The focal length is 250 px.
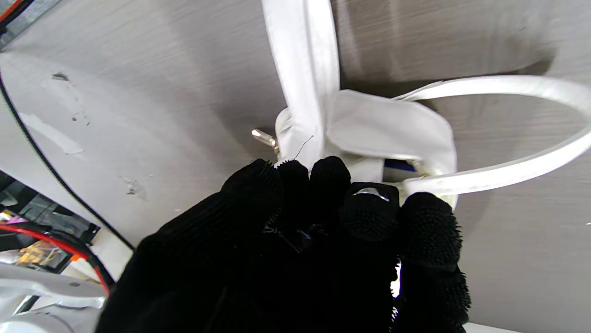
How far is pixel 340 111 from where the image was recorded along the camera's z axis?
0.520 ft

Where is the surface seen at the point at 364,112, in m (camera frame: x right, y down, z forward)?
(0.046, -0.039, 0.154)

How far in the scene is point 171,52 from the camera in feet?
0.673

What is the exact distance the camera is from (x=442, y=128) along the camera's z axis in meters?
0.153

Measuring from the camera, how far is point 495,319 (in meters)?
0.452

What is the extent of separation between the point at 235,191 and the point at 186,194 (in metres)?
0.371

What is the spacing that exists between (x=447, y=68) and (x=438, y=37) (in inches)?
0.82

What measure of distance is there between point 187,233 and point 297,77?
0.099m

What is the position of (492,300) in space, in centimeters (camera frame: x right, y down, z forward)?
(31.9, 19.3, 39.0)

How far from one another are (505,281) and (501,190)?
20.4 cm

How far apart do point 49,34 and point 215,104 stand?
0.549 feet

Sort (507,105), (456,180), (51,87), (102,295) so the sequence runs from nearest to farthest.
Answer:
(456,180), (507,105), (102,295), (51,87)

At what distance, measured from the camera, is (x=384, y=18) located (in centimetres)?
14.0

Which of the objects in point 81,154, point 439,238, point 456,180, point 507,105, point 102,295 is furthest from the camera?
point 81,154

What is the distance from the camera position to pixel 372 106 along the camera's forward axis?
0.155 meters

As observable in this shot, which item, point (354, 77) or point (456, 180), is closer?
point (456, 180)

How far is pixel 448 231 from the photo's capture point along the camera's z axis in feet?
0.301

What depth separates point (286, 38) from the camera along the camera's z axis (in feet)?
0.399

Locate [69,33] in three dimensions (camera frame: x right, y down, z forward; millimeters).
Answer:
(-196, -128, 222)

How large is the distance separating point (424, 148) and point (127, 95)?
288 mm

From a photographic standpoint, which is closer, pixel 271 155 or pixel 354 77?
pixel 354 77

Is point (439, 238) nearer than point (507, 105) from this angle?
Yes

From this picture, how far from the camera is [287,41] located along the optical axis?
123 mm
